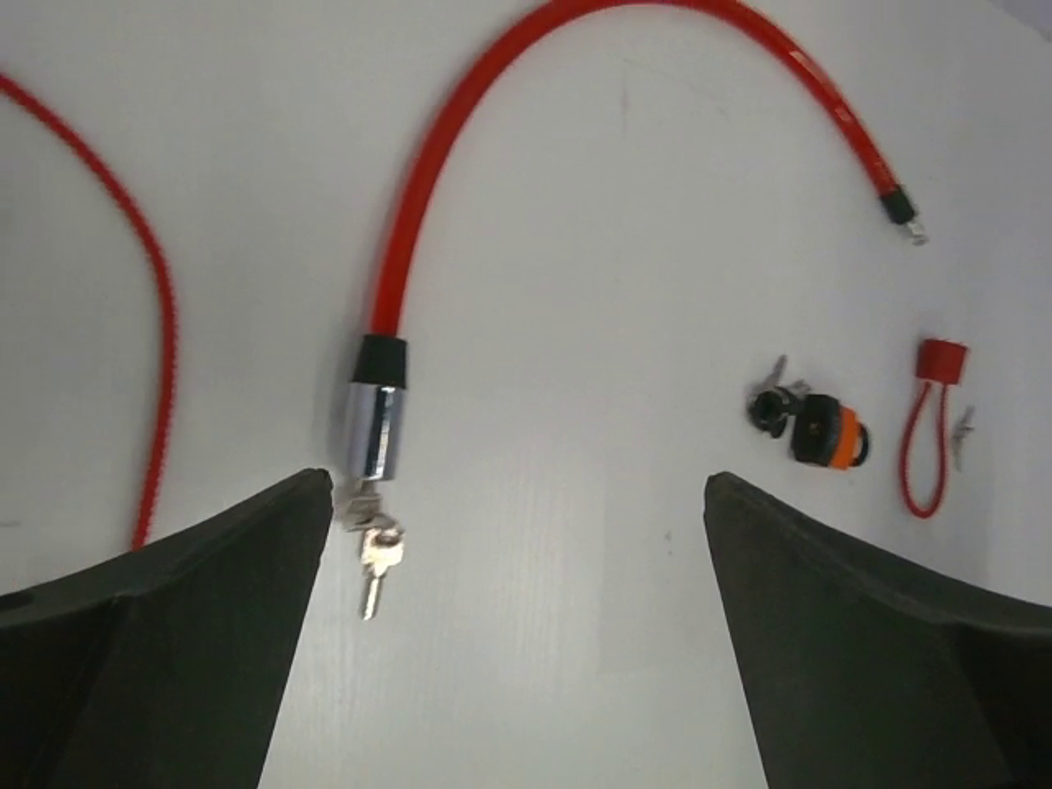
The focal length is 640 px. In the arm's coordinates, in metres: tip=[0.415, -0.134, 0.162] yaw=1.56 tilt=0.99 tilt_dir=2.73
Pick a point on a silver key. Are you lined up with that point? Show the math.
Silver key: at (382, 543)
Where the gripper would land if lowered vertically: (357, 448)
Error right in the picture ≈ 0.015 m
Error up in the picture ≈ -0.043 m
Picture right, in the arm's axes = (cos(yaw), sin(yaw)) = (cos(1.56), sin(1.56)) = (0.011, 1.000)
Picture up, in the arm's axes = (-sin(yaw), cos(yaw)) = (-1.000, 0.011)
Move = error right × picture right + error up × picture up = 0.015 × (0.011, 1.000) + (-0.043) × (-1.000, 0.011) = (0.043, 0.015) m
Goal = tip + move = (0.415, -0.134) + (0.043, 0.015) = (0.458, -0.119) m
Distance to move = √(0.043² + 0.015²) = 0.046 m
Lined up (within 0.02 m)? 0.046 ≥ 0.02, so no
